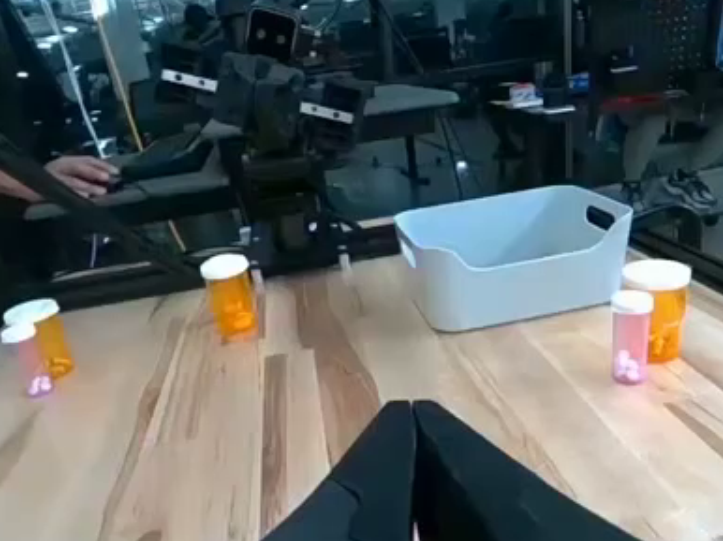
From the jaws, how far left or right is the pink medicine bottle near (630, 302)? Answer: 171 mm right
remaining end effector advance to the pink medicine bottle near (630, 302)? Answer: 291 mm
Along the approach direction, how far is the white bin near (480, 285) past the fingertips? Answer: 397 mm
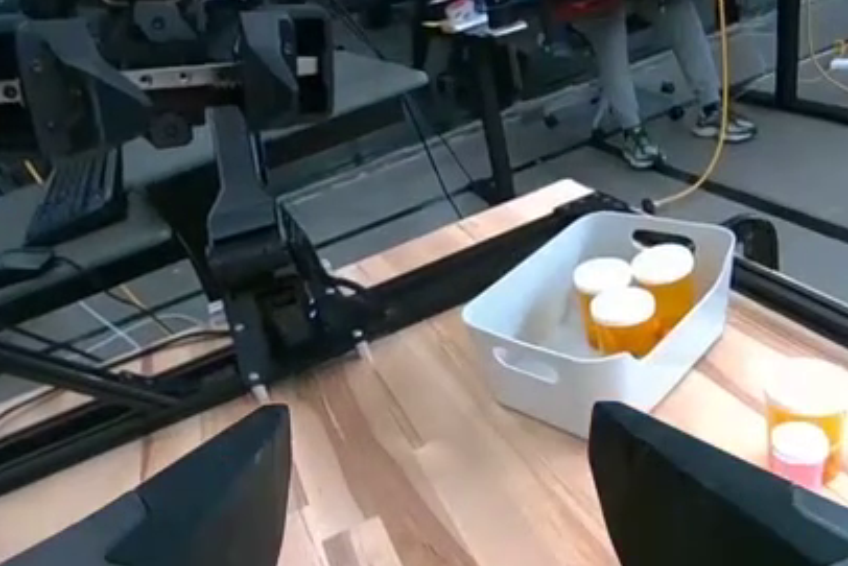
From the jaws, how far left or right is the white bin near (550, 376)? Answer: 104 mm right
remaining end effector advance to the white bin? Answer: 330 mm
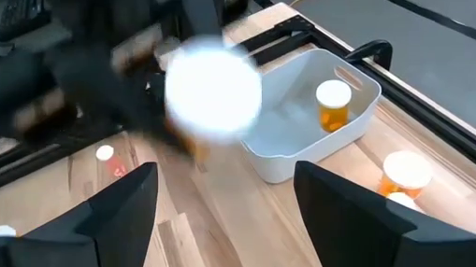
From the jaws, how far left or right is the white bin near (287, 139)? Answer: 124 mm right
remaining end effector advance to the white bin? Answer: 339 mm
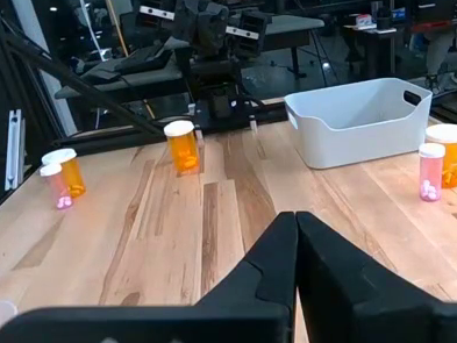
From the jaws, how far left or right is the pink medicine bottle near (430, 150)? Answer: 171 mm right
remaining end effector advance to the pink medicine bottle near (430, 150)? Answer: 291 mm
